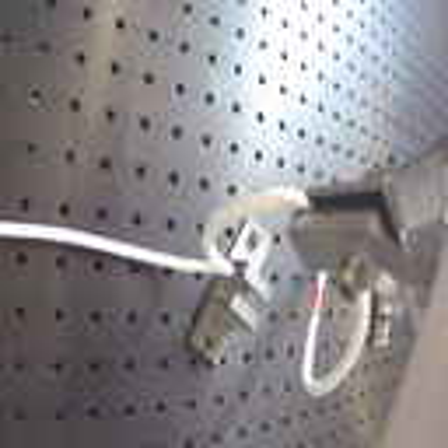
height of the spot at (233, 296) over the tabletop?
2.7 centimeters
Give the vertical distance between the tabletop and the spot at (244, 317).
2.8 centimeters
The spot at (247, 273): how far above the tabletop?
2.9 centimeters
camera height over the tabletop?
23.0 centimeters
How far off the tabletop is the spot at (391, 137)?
0.0 centimeters
